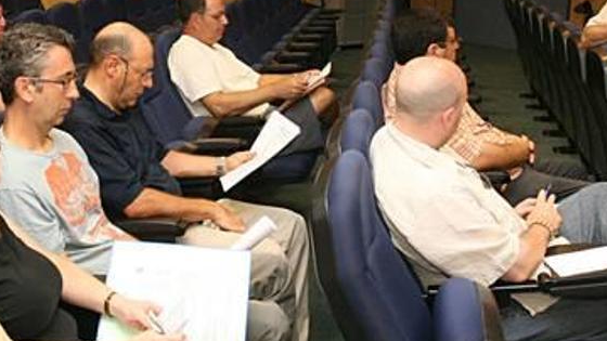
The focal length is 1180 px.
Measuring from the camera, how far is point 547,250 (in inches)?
117

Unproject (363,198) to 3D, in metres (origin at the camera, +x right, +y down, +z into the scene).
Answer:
(0.12, 0.06, 2.37)

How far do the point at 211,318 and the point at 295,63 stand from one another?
5077 mm

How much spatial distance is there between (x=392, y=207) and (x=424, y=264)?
6.4 inches

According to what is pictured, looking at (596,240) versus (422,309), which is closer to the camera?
(422,309)

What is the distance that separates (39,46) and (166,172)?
0.88 meters

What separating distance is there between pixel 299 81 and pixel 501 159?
1425mm

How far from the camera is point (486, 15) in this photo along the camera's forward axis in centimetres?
1509

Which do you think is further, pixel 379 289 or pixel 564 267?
pixel 564 267

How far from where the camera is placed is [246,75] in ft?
19.3

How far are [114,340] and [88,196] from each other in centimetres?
80

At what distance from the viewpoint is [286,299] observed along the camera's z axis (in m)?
3.49

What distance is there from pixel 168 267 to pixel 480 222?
73cm

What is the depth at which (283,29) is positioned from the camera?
10.0 meters

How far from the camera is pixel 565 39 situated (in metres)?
6.37

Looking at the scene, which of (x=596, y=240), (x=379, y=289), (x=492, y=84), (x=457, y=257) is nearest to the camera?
(x=379, y=289)

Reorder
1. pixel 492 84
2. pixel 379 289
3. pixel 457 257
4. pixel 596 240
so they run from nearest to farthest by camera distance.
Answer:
1. pixel 379 289
2. pixel 457 257
3. pixel 596 240
4. pixel 492 84

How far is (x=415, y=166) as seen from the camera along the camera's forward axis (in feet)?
9.09

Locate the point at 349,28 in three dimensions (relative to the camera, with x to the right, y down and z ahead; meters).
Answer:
(0.54, -1.65, 13.73)

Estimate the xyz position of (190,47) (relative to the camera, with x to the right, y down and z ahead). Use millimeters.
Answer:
(-520, -568, 5453)

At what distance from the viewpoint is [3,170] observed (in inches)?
116

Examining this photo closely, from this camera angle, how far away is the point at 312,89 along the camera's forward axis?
17.8ft

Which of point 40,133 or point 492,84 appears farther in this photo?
point 492,84
